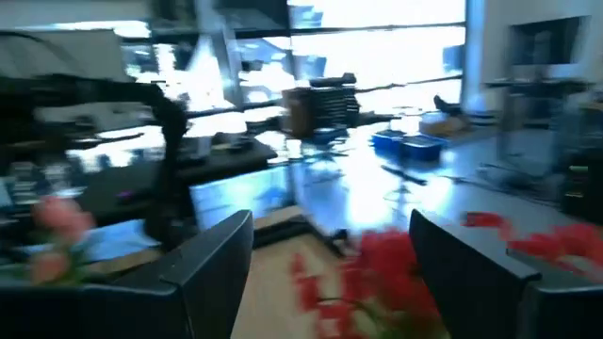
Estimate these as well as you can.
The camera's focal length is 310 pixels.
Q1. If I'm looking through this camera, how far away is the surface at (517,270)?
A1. 0.06 m

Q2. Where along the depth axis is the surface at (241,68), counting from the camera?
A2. 3.29 m

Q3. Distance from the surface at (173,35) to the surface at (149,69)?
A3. 0.40 m

